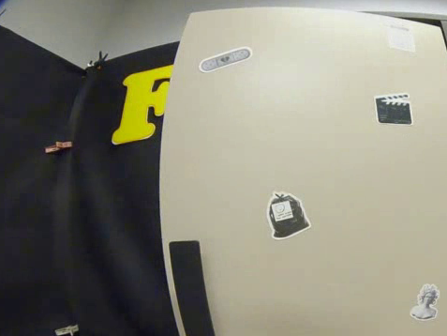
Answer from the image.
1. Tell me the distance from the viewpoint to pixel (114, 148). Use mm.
~999 millimetres
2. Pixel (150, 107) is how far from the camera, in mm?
~1003 millimetres
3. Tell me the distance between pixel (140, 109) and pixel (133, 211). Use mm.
~376 millimetres
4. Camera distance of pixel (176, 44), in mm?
~1065 millimetres
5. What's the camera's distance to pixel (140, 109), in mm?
~1012 millimetres
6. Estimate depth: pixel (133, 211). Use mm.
~913 millimetres
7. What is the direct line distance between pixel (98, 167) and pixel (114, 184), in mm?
~104 millimetres
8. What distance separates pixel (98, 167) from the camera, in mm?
~997 millimetres
